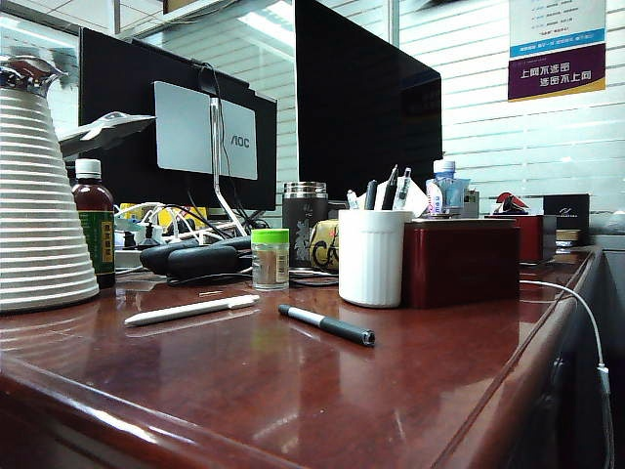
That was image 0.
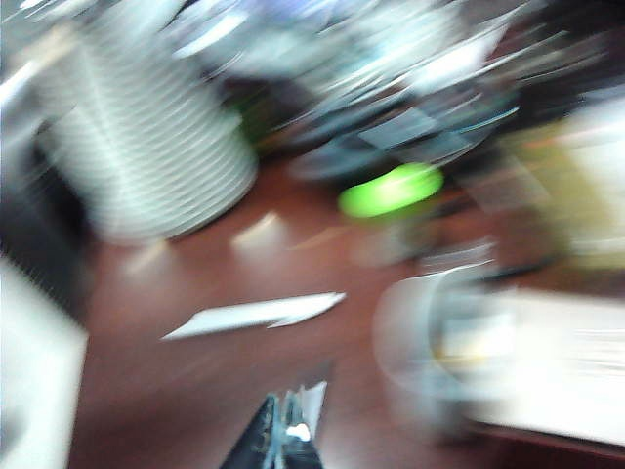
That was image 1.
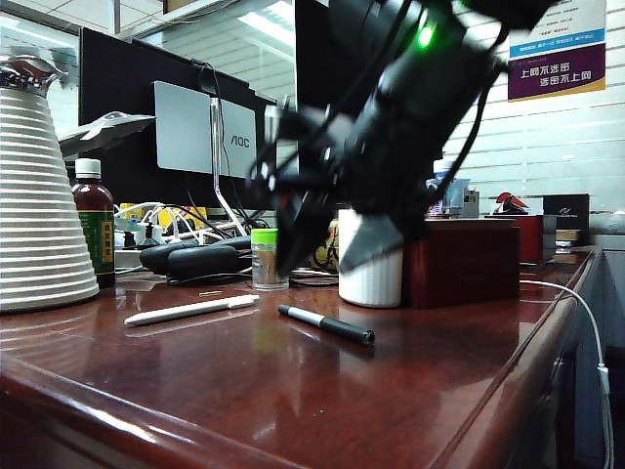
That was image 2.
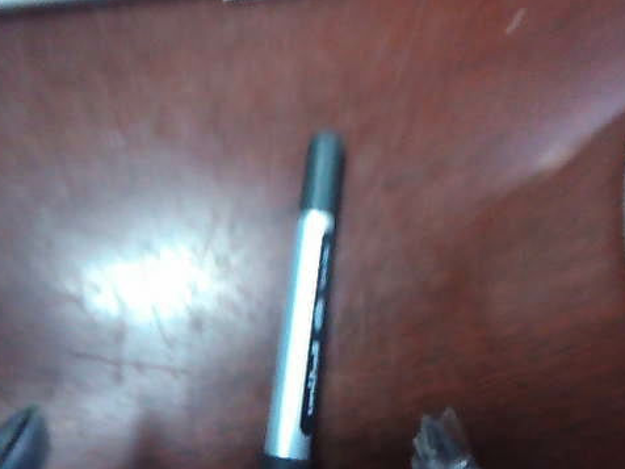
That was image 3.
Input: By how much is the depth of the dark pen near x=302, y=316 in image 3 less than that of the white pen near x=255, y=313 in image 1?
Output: 11.5 in
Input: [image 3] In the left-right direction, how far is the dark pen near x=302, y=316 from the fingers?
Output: right by 0.5 in
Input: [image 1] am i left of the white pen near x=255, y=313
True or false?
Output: false
